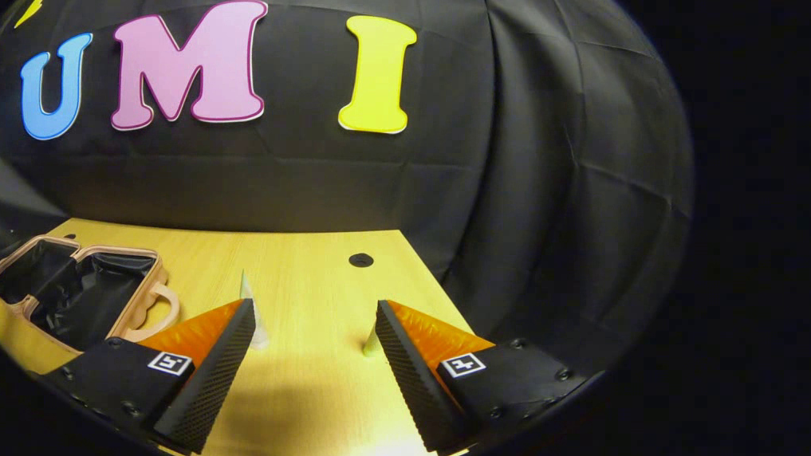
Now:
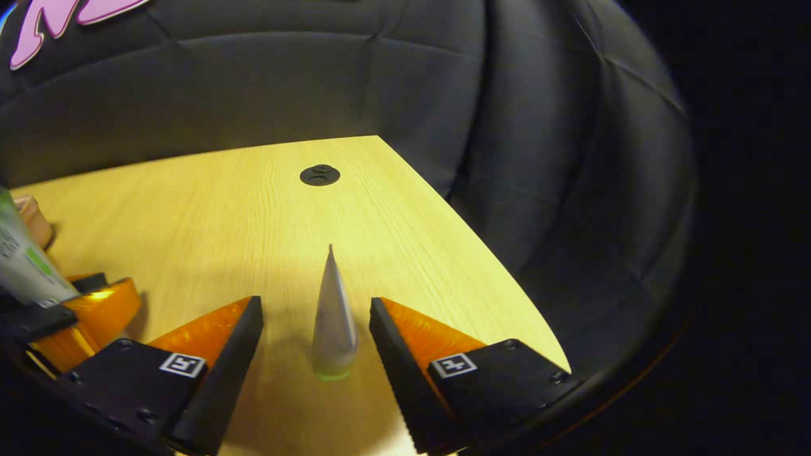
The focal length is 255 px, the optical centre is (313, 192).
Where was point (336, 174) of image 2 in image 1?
[371, 260]
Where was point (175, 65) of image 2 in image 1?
[270, 173]
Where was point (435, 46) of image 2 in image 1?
[448, 165]
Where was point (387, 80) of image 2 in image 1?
[411, 193]
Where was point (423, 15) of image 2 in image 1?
[442, 142]
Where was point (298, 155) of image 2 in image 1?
[347, 244]
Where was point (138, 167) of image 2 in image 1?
[224, 235]
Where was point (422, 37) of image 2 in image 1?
[439, 159]
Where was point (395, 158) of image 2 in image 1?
[410, 250]
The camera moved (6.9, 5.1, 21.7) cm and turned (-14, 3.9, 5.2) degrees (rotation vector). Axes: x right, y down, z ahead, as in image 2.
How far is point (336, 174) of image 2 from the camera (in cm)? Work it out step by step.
In image 1: (371, 260)
Lens distortion: too large to triangulate
Estimated depth: about 34.8 cm
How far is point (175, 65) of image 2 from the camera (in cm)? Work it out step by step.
In image 1: (270, 173)
Lens distortion: too large to triangulate
Estimated depth: about 29.8 cm
